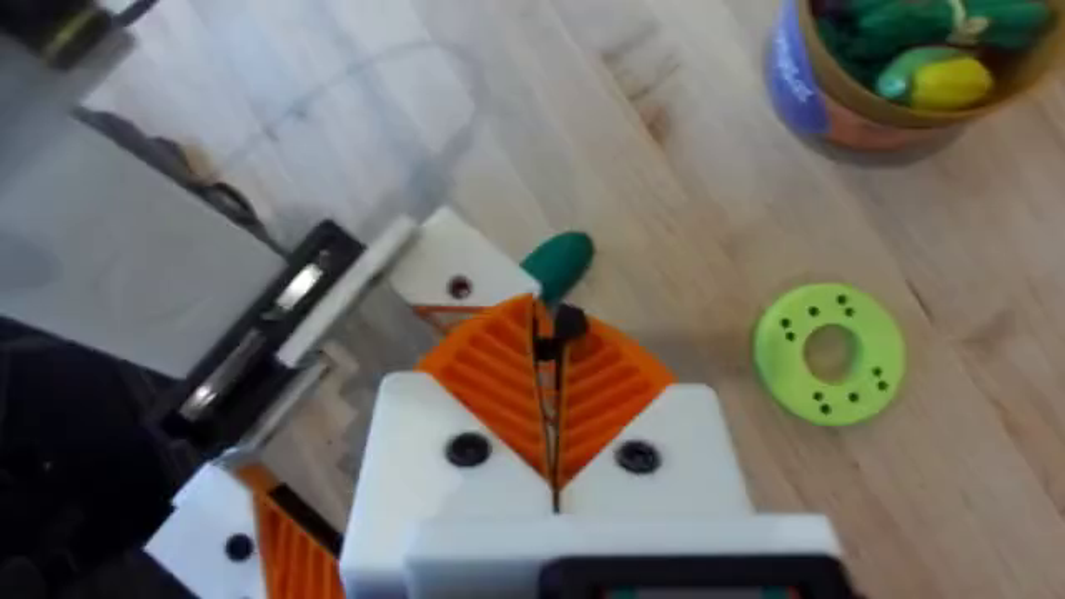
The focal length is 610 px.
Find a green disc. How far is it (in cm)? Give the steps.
Pixel: (841, 401)
Endpoints: (754, 354), (904, 354)
Size in pixels = 904 - 754 = 150 px
Real size ~ 9.1 cm
Distance = focal length * real size / size in pixels = 610 * 9.1 / 150 = 37.0 cm
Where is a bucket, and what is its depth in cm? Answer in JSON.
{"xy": [826, 105], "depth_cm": 34.3}
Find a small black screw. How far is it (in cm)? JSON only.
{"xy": [468, 451], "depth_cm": 13.9}
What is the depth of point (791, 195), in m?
0.404
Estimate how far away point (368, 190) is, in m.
0.421
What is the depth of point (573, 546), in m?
0.103
